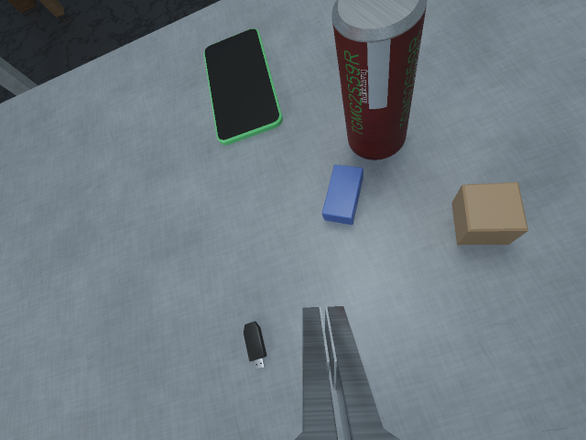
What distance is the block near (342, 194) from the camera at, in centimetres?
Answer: Around 26.8 cm.
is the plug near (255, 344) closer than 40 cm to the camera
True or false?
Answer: true
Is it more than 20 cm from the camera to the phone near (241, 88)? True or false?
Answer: true
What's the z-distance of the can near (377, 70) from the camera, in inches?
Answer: I'd say 7.5 in.
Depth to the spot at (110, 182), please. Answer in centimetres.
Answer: Estimated at 36.0 cm.
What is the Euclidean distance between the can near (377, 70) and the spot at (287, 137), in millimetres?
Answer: Just about 145 mm.
